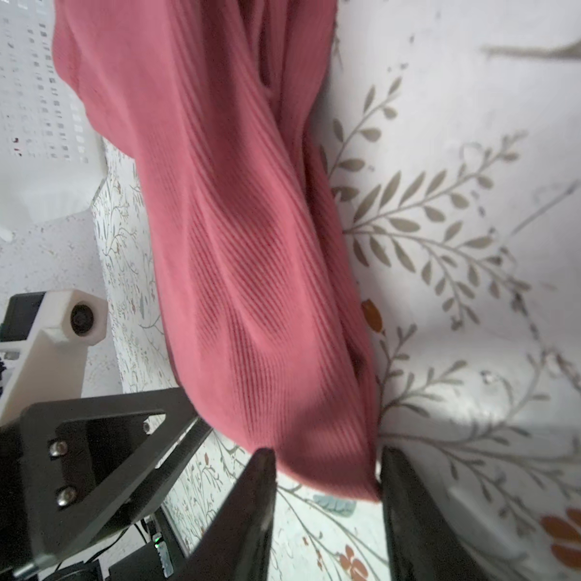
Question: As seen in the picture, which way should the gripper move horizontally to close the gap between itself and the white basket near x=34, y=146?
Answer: left

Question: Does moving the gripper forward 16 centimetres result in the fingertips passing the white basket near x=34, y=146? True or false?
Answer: false

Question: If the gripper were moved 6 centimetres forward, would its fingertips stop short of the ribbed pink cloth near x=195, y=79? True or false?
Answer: false

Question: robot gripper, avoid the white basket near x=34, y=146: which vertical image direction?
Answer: down

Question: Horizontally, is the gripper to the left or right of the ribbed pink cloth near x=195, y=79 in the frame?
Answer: right

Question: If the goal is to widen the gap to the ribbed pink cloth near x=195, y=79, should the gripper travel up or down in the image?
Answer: down

